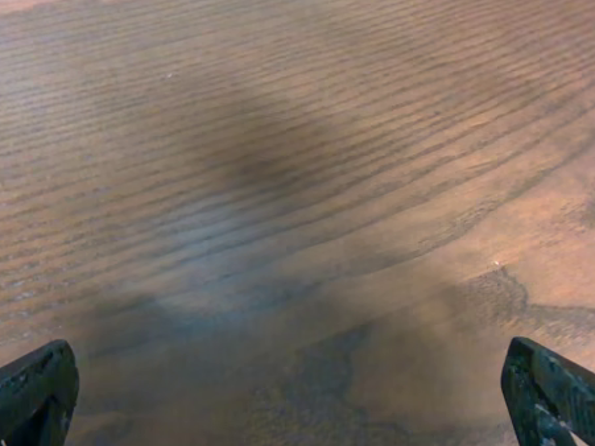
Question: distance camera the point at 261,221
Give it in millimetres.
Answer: 154 mm

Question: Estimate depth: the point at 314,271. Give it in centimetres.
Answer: 14.7 cm

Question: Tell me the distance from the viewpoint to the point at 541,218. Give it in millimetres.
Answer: 166 mm

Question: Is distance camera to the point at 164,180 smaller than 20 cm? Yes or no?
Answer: yes

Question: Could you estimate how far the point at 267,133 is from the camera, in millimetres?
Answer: 172 mm

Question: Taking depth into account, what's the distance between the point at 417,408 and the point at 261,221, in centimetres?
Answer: 7.9 cm

